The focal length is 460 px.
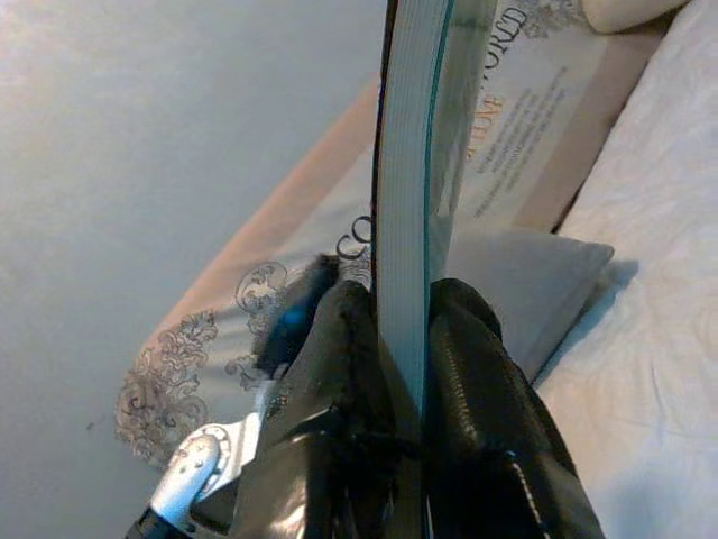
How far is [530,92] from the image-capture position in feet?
2.853

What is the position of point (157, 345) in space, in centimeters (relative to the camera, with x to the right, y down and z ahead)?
(-37.9, 14.6, 83.9)

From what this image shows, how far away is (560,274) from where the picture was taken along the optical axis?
0.498 m

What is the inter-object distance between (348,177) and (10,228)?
0.691 m

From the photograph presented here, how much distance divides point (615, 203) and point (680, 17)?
54.4 centimetres

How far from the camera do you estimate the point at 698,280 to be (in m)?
0.372

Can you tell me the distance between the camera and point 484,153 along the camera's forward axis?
2.673 ft

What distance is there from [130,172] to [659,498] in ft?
3.219

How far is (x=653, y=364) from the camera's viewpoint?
35.4 centimetres

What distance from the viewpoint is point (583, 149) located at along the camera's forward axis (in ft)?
2.682

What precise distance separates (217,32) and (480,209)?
0.690 metres

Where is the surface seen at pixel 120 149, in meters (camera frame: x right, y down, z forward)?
(-0.497, -0.244, 0.926)

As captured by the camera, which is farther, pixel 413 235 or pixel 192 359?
pixel 192 359

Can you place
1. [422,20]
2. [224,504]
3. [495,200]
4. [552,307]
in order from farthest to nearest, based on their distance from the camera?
[495,200] > [552,307] > [224,504] > [422,20]

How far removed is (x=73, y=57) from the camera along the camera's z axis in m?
0.947

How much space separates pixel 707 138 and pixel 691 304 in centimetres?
27.1

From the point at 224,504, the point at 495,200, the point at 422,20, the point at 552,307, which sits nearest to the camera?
the point at 422,20

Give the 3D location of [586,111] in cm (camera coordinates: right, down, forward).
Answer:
(43.1, -29.6, 84.6)

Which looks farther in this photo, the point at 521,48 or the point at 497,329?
the point at 521,48

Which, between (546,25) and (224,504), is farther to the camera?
(546,25)

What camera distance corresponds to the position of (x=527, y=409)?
6.3cm

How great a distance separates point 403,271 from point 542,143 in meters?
0.844

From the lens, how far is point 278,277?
80.9cm
